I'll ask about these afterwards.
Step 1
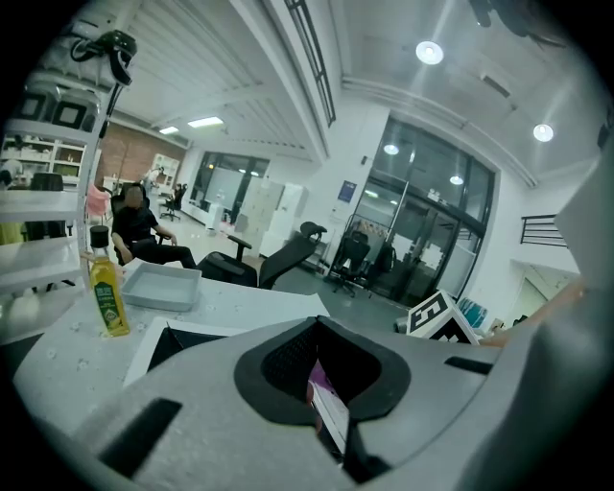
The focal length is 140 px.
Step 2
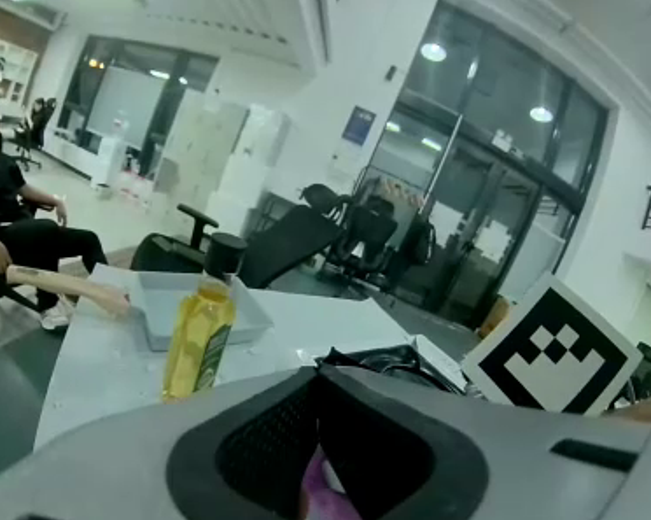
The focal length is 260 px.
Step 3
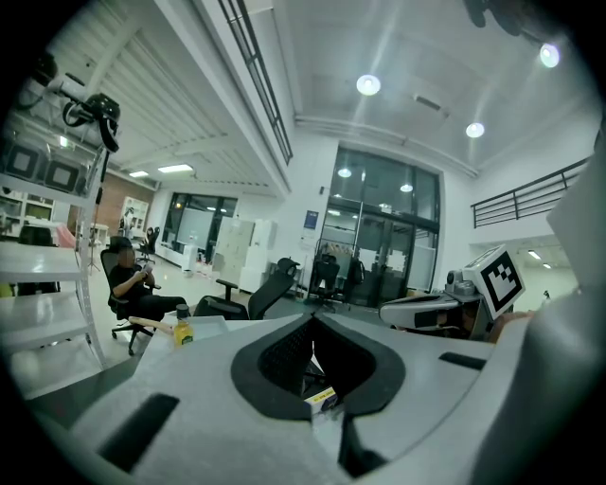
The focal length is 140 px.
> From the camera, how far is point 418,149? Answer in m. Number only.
3.15
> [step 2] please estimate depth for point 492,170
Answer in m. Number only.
3.33
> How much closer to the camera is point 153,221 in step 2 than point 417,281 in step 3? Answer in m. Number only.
0.47
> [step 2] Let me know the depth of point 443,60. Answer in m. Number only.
3.00
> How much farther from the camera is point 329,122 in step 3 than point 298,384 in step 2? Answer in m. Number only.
3.14
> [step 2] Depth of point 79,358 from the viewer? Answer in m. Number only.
0.23
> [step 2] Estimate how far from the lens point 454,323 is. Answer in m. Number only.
3.80
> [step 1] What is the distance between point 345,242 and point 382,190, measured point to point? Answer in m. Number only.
1.64
